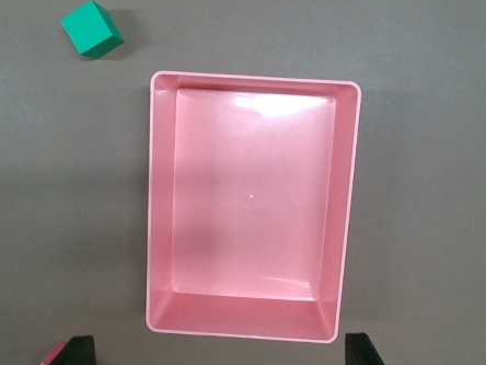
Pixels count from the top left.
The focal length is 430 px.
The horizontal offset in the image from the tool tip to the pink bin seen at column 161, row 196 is 10.2 centimetres left.
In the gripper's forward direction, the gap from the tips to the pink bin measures 40.6 centimetres.
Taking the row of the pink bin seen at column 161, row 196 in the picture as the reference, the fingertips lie below it.
